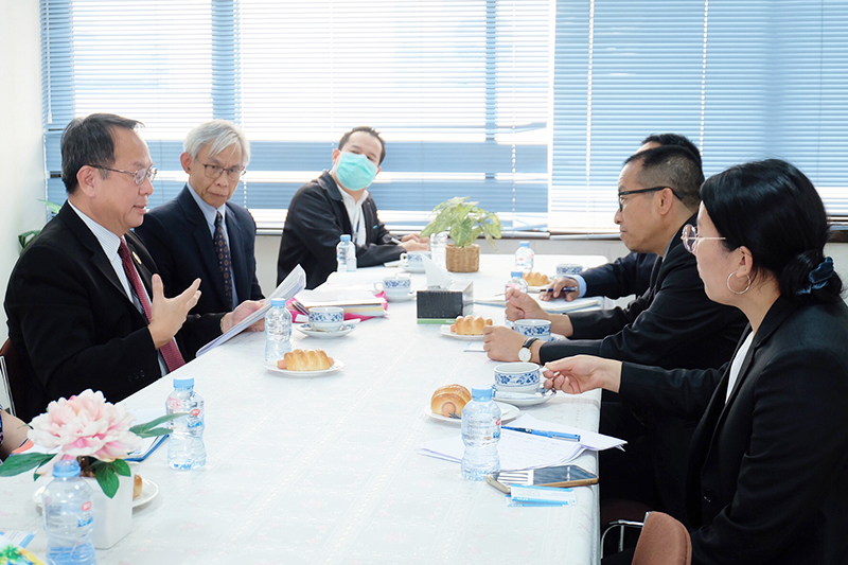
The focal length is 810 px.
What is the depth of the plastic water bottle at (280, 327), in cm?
212.3
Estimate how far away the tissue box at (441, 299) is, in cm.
255.1
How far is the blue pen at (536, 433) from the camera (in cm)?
150.4
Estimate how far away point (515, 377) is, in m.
1.744
